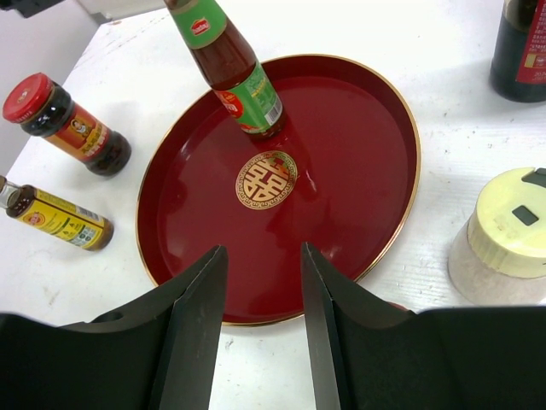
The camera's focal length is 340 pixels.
Pixel x=55, y=283 vs pixel x=236, y=90: how much deeper into the scene is the first (centimetres)? Tell me briefly.
Estimated 10.9cm.
Does pixel x=247, y=330 lie beyond 40cm of the camera? (yes/no)
No
Distance of pixel x=450, y=182 relative to pixel x=55, y=283 (centimetres)? Answer in a sentence.
My estimate is 46.2cm.
